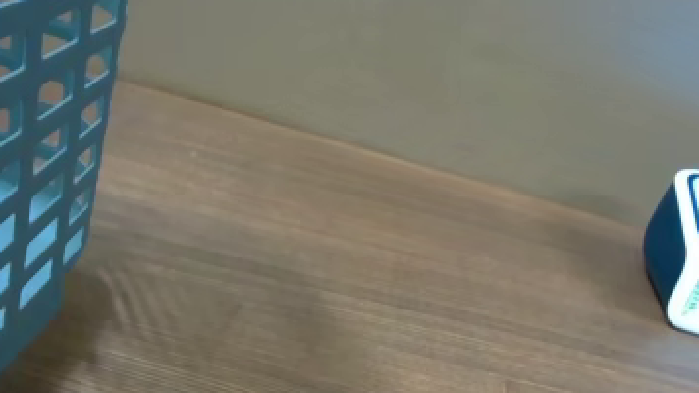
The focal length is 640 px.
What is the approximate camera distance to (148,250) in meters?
0.406

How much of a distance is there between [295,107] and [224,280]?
26.7cm

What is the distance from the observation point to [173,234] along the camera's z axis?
1.405 ft

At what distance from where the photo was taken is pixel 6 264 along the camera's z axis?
24.3 cm

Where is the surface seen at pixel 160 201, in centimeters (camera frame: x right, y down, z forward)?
(-13.4, 0.4, 45.8)

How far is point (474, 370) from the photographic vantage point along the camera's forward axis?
0.376 metres

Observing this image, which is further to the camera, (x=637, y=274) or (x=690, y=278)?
(x=637, y=274)

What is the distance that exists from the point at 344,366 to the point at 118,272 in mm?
146

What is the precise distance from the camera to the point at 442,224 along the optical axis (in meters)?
0.527

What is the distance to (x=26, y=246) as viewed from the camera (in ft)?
0.838

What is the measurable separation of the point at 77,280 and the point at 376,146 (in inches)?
13.13

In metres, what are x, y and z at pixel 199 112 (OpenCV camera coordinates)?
(-0.140, -0.077, 0.606)

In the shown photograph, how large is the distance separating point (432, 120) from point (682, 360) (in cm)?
29.9

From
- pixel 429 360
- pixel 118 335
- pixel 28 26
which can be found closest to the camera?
pixel 28 26

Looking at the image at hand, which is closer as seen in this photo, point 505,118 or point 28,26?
point 28,26

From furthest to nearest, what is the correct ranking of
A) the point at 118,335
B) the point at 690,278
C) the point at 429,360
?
the point at 690,278 → the point at 429,360 → the point at 118,335

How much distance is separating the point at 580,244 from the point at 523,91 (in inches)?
5.82

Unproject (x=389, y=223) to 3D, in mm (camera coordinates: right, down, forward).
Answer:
(32, 22, 509)

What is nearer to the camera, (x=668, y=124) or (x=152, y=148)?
(x=152, y=148)

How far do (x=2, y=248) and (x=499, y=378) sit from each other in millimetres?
274

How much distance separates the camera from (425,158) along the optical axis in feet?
2.058

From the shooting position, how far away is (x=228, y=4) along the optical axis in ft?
1.940

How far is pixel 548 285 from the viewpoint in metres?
0.480
